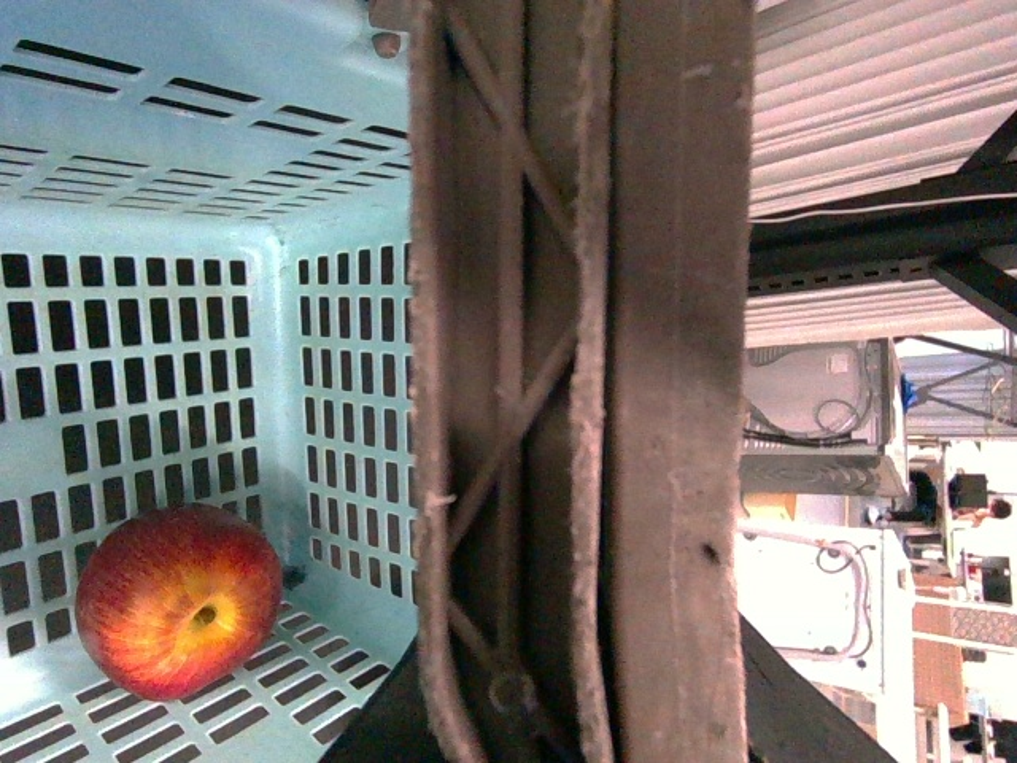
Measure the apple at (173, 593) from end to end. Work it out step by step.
Actual span ≈ 7.5 cm
Opposite edges: (115, 531), (239, 663)
Span in the image = √((239 - 115)² + (663 - 531)²) = 181 px
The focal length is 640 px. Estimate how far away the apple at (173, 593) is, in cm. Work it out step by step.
Distance from the camera = focal length × actual span / span in the image = 640 × 7.5 / 181 = 26.5 cm
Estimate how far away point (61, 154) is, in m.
0.190
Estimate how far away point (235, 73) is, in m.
0.150
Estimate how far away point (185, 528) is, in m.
0.259
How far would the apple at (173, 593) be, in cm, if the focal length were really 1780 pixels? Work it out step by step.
Distance from the camera = focal length × actual span / span in the image = 1780 × 7.5 / 181 = 73.8 cm
